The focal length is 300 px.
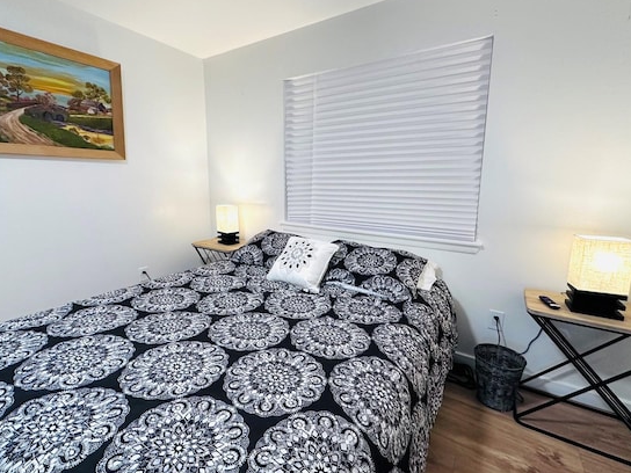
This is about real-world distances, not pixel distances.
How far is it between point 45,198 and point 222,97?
5.73 feet

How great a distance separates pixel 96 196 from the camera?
2.38 meters

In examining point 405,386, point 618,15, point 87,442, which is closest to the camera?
point 87,442

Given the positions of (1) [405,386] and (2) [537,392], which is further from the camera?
(2) [537,392]

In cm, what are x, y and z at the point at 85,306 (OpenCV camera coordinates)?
(-121, 36, 155)

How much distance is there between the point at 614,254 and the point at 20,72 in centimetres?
356

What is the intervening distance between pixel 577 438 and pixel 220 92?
3638 millimetres

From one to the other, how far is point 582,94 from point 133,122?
318 cm

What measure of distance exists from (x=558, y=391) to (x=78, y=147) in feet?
12.0

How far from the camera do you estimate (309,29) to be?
2.37m

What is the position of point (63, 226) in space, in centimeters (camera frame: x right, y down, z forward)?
(-191, -8, 221)

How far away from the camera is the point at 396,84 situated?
212cm

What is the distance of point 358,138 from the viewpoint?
2.31 m

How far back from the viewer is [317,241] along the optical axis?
215 cm

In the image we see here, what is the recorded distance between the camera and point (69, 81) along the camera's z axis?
2.11 m

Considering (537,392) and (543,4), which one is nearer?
(543,4)

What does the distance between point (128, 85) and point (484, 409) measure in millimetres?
3520

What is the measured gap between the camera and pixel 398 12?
2.04 metres

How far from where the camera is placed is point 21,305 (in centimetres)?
207

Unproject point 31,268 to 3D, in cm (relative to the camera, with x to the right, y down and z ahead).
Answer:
(-203, 22, 209)

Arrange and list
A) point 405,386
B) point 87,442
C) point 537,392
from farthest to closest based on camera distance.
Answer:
point 537,392
point 405,386
point 87,442

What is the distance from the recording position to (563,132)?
1725 millimetres

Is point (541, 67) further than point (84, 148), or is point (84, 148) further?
point (84, 148)
